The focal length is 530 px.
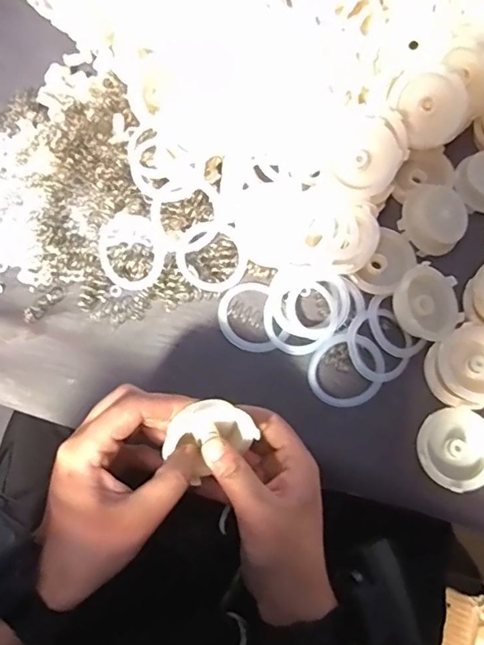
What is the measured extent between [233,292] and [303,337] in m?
0.062

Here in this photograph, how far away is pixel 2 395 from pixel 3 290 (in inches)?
3.20

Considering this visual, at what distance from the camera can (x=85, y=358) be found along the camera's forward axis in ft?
1.285

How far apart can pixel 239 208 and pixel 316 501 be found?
8.66 inches

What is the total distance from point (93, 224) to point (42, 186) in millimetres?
51

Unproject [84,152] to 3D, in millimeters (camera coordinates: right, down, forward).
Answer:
(-121, -131, 419)

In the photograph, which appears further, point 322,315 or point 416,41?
point 416,41

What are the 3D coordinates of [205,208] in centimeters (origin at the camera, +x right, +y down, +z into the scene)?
(-2.8, -8.8, 41.5)

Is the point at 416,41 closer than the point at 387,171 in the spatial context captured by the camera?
No

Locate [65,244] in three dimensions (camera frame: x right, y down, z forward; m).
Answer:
(-0.134, -0.059, 0.409)

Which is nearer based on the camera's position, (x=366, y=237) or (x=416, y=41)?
(x=366, y=237)

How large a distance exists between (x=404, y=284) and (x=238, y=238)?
12.7 cm

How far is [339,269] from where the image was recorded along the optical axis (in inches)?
15.11

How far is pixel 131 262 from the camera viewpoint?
0.404m

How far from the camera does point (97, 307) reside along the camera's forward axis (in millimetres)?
402

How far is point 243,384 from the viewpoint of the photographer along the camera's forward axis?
40.2 centimetres

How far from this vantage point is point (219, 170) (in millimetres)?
419

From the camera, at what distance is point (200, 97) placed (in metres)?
0.422

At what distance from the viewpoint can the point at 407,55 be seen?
1.418 feet

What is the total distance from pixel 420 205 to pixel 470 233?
0.198 feet

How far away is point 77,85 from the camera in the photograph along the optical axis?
46.0cm
